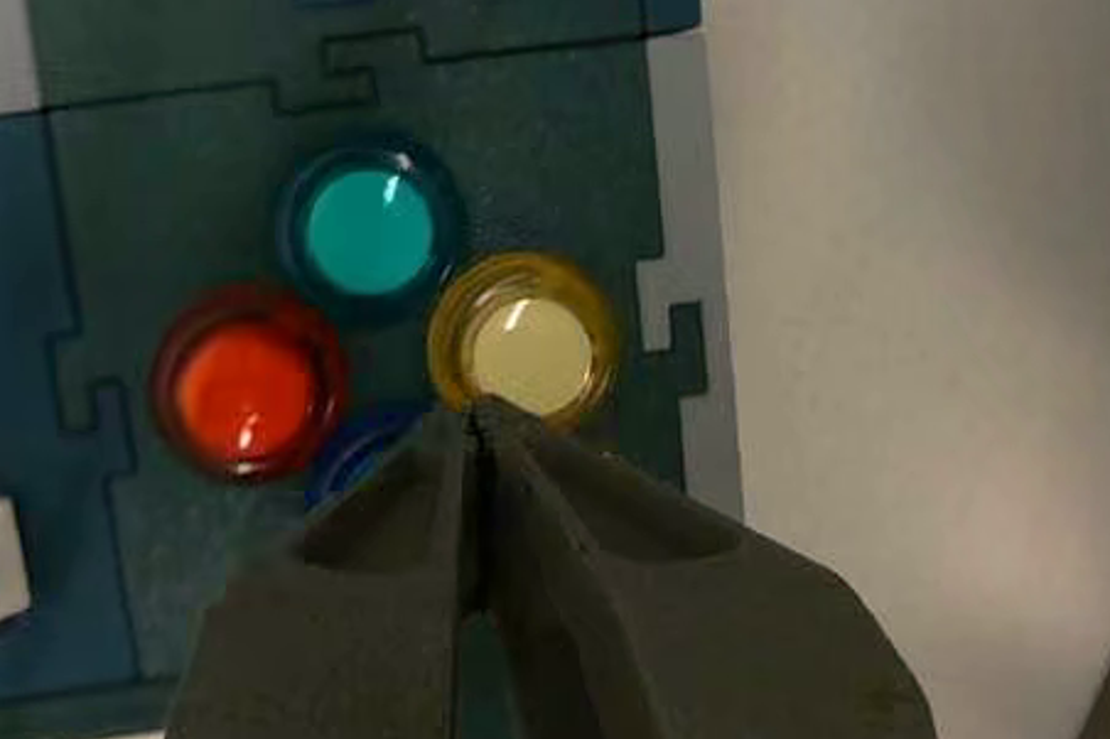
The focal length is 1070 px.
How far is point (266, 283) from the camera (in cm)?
17.9
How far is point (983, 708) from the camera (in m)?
0.29
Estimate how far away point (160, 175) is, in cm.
17.5
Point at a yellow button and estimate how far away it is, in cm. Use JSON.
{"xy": [524, 342], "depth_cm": 17.6}
